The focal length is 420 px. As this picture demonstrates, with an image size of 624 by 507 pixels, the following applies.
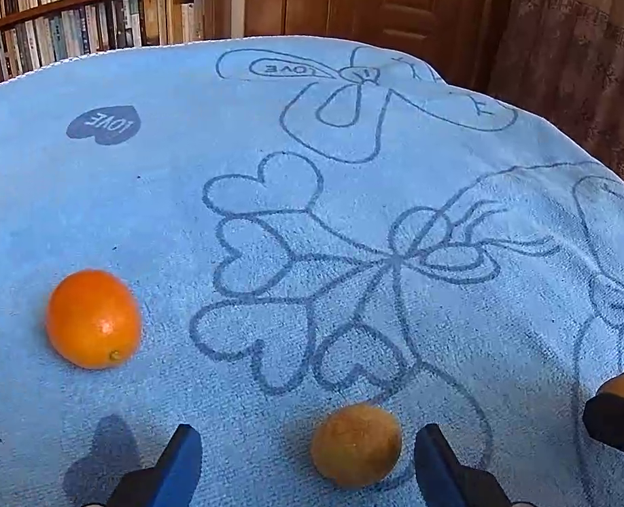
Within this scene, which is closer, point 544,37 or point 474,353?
point 474,353

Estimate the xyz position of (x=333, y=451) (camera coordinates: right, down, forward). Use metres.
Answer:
(0.007, 0.058, 0.114)

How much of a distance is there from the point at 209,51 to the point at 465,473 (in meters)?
0.463

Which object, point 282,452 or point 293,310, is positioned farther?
point 293,310

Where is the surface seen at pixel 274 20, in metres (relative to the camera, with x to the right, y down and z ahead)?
(-0.117, -0.776, 1.222)

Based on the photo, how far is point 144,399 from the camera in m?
0.138

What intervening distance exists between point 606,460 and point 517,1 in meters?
1.232

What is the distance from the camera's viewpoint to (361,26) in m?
1.225

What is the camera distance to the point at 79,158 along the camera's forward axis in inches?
10.32

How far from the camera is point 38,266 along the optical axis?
0.182m

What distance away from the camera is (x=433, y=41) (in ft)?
4.067

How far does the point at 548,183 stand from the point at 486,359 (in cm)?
18.9

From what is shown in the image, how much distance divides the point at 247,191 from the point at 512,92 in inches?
43.02

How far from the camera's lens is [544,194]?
27.0 centimetres

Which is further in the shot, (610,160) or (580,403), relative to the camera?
(610,160)

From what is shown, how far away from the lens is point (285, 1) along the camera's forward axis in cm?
118.0

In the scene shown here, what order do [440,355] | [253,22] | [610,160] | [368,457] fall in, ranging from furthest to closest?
[253,22] > [610,160] > [440,355] > [368,457]

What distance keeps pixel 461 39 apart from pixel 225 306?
140.0 centimetres

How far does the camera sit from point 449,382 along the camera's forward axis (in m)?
0.155

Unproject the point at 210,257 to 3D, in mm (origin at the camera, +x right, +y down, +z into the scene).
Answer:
(-48, 1, 197)

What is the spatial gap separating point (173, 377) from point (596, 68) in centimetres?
111.7

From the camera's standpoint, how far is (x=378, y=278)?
0.195 m

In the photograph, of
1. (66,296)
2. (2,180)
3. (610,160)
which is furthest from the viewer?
(610,160)
